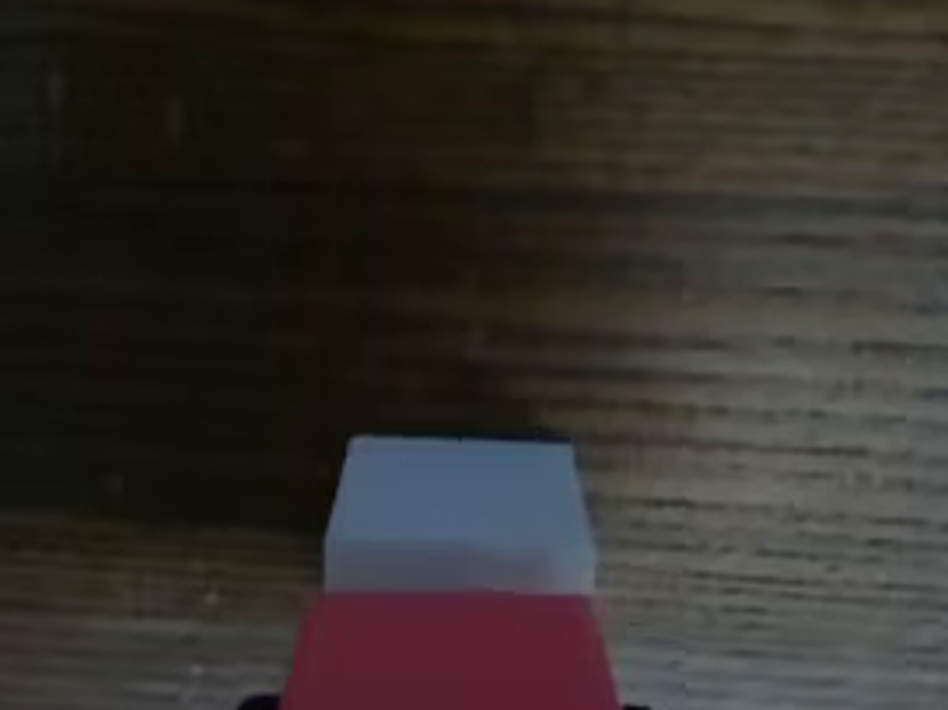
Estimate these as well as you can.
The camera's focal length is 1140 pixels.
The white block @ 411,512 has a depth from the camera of 11.3 centimetres.
